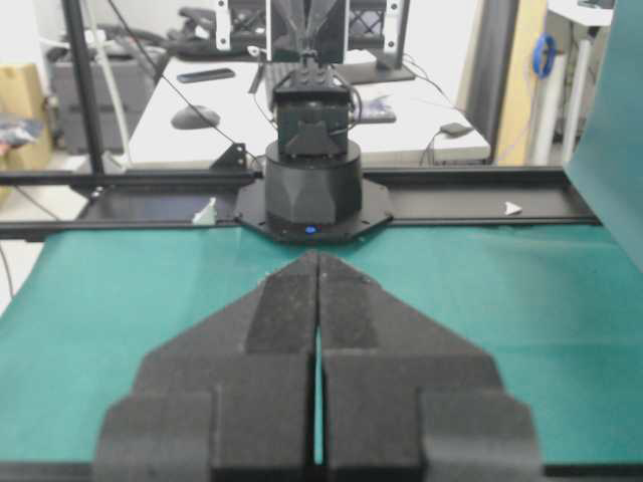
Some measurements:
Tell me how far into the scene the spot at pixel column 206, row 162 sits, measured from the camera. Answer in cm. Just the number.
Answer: 106.2
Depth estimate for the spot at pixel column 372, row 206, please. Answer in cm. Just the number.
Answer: 84.6
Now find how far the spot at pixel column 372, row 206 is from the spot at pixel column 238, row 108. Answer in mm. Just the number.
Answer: 550
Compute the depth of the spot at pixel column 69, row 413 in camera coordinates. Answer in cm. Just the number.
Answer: 53.3
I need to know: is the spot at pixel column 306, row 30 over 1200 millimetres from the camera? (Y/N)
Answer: N.
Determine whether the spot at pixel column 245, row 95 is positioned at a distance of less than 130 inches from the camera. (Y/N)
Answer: Y.
